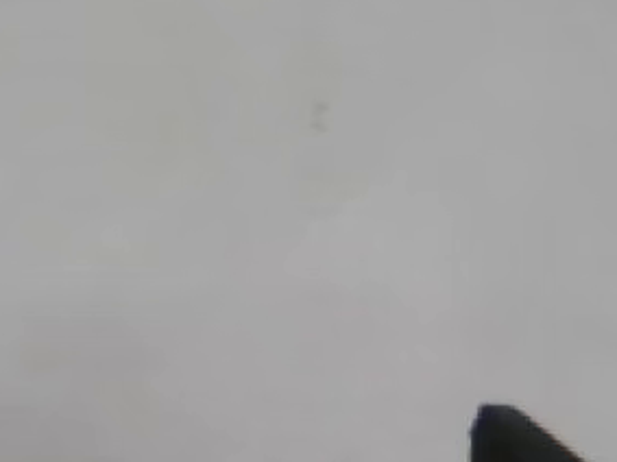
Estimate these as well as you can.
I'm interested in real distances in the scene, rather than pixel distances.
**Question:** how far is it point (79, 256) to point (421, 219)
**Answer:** approx 0.130 m

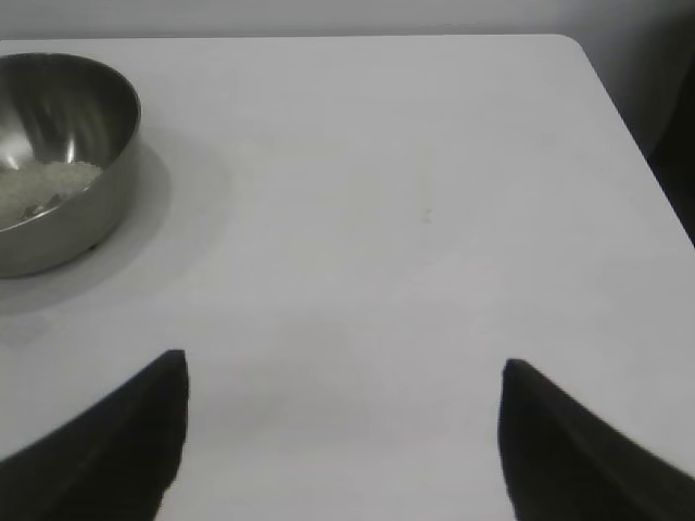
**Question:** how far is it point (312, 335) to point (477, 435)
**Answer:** approx 0.125 m

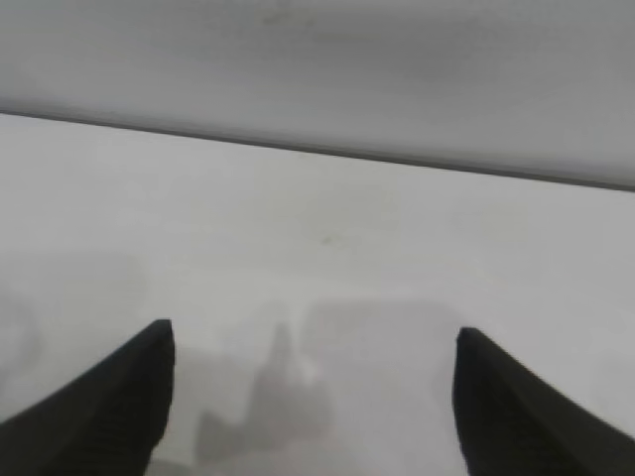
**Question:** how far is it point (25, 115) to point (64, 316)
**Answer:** approx 0.179 m

